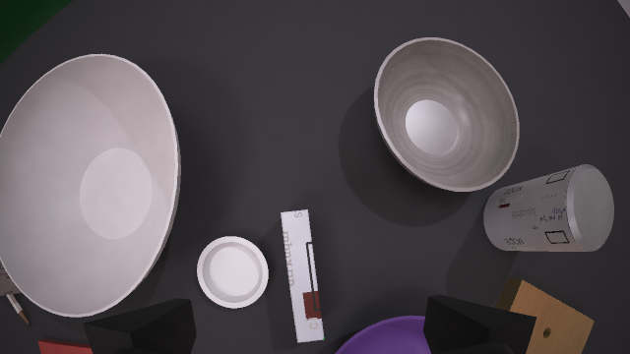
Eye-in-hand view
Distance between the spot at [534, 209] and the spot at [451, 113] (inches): 5.3
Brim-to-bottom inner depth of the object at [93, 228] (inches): 3.3
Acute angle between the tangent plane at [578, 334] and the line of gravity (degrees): 90
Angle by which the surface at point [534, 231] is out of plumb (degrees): 0
